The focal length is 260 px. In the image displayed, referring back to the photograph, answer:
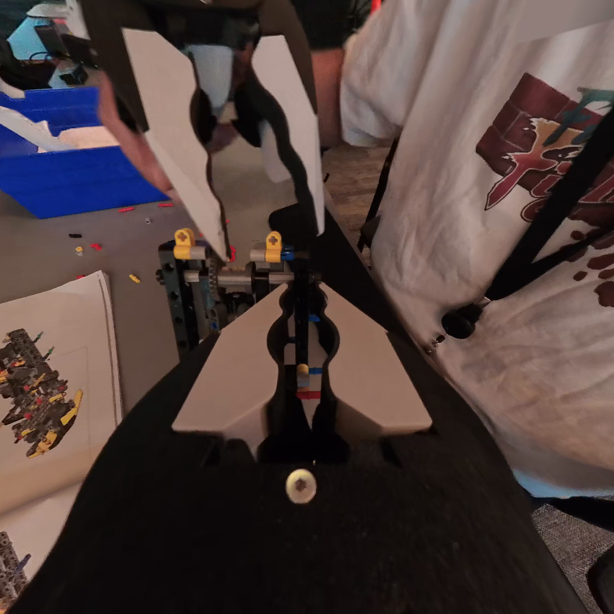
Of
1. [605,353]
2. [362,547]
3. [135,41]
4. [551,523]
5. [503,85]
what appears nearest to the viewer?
[362,547]

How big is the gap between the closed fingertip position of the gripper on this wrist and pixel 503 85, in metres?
0.225

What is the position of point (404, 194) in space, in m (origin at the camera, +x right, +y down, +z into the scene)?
(0.117, -0.135, 0.310)

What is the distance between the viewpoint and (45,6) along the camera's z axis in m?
0.978

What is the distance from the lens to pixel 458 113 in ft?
0.754

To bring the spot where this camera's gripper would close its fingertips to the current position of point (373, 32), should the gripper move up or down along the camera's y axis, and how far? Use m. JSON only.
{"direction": "up", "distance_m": 0.264}

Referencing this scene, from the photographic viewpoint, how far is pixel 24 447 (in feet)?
0.834

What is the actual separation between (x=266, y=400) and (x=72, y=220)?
542mm

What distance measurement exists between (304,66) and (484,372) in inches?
11.98

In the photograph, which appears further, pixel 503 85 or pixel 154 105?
pixel 503 85

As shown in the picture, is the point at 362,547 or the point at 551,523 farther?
the point at 551,523

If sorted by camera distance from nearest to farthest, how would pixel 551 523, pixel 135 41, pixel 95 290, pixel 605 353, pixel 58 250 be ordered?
pixel 135 41 → pixel 605 353 → pixel 95 290 → pixel 58 250 → pixel 551 523

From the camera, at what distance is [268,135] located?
0.160 meters

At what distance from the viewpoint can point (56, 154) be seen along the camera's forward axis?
350 mm

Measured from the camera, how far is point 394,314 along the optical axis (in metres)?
0.336

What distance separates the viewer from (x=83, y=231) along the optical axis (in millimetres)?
414

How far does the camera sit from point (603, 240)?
0.167m

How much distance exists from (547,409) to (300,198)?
26.9cm

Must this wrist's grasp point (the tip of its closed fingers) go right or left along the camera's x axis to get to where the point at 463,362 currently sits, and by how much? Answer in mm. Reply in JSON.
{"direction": "right", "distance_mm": 177}

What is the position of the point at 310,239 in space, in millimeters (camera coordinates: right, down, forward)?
(5, -106, 407)

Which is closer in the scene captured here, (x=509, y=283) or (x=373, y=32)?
(x=509, y=283)

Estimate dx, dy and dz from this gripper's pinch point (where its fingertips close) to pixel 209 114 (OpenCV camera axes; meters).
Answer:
(-0.061, -0.106, 0.009)

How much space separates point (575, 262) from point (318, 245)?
0.284m

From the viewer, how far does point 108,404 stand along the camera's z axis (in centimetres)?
28.0

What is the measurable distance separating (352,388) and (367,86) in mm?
338

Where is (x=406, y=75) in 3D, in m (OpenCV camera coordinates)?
(0.101, -0.235, 0.262)

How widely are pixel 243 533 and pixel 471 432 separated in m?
0.055
